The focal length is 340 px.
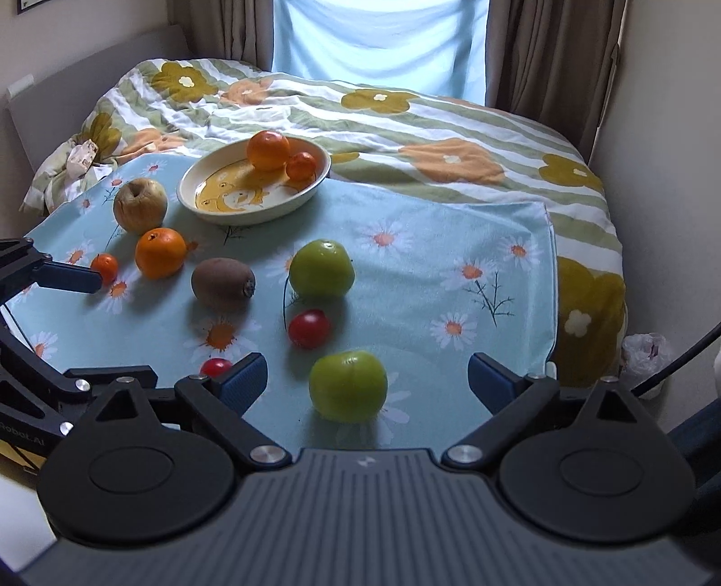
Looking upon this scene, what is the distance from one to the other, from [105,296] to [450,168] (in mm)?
769

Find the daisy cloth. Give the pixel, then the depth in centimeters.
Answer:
(451, 235), 36.5 centimeters

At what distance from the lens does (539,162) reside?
0.88 metres

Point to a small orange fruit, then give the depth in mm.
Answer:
[105, 266], 290 mm

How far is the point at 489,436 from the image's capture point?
63 mm

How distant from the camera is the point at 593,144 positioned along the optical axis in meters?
1.10

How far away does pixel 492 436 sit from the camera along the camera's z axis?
63mm

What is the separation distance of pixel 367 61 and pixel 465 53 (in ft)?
1.57

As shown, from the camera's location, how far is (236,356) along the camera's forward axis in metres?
0.26

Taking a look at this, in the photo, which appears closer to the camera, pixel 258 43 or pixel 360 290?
pixel 360 290

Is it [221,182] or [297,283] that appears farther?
[221,182]

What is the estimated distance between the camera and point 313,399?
215 mm

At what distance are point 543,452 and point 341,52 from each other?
1.81 m

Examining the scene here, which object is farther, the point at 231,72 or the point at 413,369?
the point at 231,72

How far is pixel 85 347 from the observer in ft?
0.81

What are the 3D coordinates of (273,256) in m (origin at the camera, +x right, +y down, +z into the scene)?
(-0.093, -0.023, 0.335)

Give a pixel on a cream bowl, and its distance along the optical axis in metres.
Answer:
[253, 219], 0.342 metres

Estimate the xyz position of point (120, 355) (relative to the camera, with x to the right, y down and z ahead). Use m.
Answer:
(-0.228, 0.072, 0.246)

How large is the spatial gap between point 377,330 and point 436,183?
573mm

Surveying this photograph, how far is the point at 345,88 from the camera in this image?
118.6 cm
